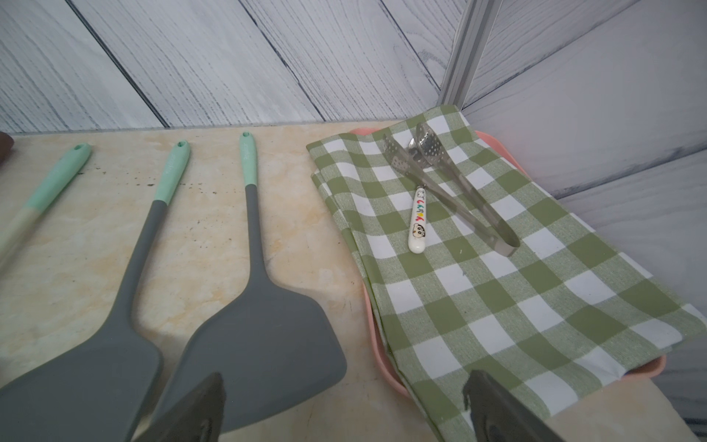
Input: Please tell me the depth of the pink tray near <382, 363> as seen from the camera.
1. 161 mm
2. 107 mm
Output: 1. 161 mm
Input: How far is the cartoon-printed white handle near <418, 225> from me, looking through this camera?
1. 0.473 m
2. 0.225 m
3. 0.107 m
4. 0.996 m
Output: 2. 0.225 m
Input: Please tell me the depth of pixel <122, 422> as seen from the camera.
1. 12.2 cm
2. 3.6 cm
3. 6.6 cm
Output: 1. 12.2 cm
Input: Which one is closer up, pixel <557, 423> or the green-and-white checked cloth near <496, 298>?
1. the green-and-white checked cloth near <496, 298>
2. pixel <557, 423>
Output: 2. pixel <557, 423>
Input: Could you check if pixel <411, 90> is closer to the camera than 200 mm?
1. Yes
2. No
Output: 2. No
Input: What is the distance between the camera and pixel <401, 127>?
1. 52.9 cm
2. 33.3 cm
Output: 2. 33.3 cm
